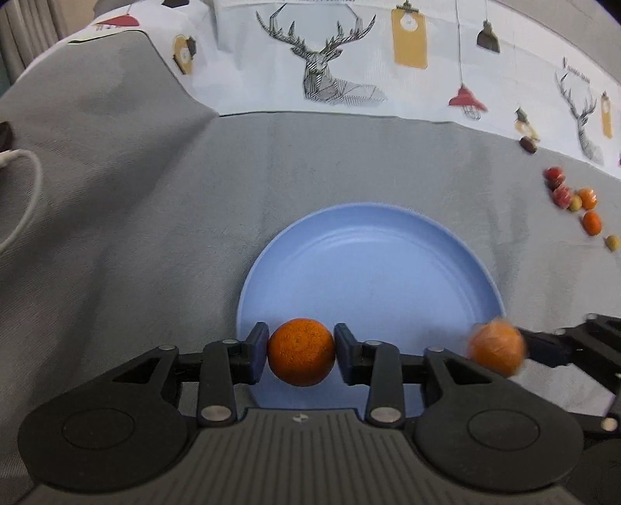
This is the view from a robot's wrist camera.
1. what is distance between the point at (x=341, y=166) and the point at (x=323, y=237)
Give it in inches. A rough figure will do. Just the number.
4
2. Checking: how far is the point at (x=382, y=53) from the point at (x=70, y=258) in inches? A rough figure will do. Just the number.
20
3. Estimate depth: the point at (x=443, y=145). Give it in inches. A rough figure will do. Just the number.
13
